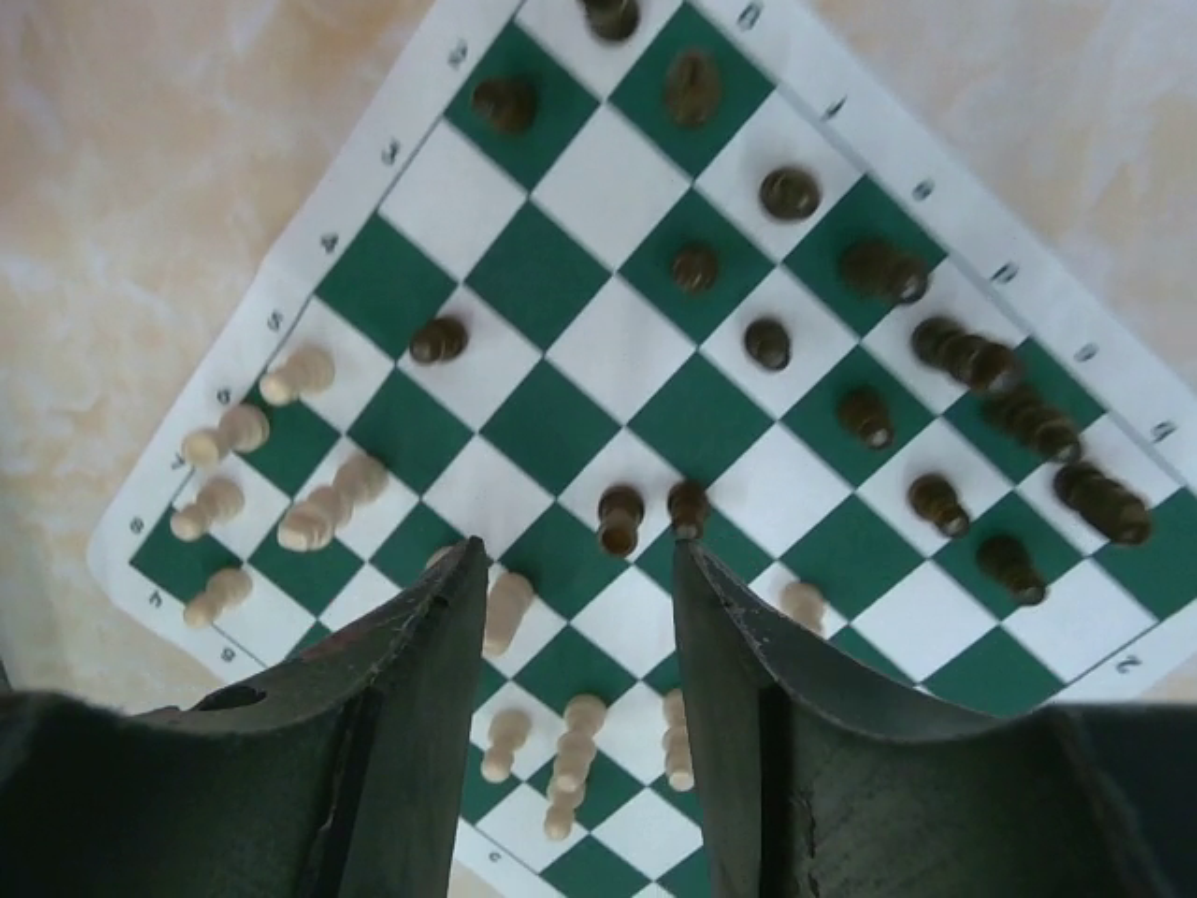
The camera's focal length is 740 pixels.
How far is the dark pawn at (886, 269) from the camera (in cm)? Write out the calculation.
Real size ≈ 1.3 cm
Endpoints: (873, 295), (897, 248)
Size in pixels = sqrt((897 - 873)^2 + (295 - 248)^2) = 53 px
Distance = focal length * real size / size in pixels = 740 * 1.3 / 53 = 18.2 cm
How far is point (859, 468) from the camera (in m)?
0.25
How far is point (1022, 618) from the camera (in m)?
0.26
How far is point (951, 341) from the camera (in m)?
0.21
